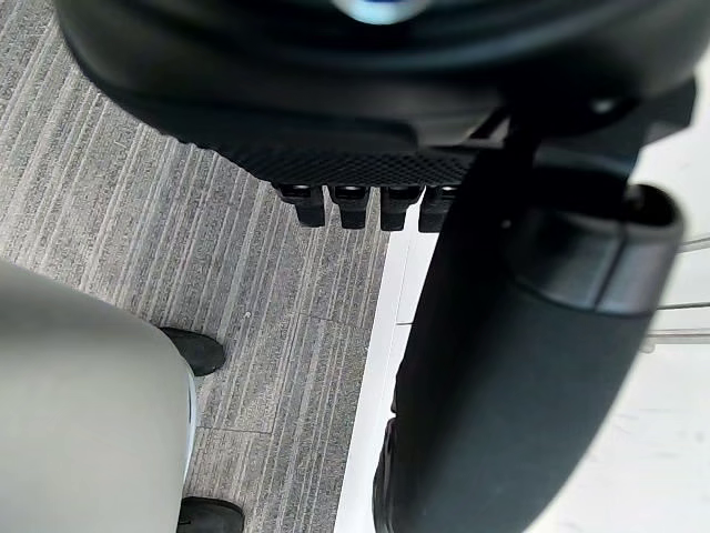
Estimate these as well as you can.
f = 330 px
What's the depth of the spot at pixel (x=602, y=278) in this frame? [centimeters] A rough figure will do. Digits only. 4
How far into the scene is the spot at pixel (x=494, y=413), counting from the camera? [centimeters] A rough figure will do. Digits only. 5
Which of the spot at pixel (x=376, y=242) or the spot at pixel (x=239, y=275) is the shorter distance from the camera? spot at pixel (x=239, y=275)
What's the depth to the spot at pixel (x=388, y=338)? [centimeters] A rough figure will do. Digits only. 60
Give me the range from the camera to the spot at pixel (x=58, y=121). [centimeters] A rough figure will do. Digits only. 50
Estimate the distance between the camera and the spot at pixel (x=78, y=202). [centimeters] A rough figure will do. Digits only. 50
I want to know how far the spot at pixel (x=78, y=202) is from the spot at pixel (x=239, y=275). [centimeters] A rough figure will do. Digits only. 25
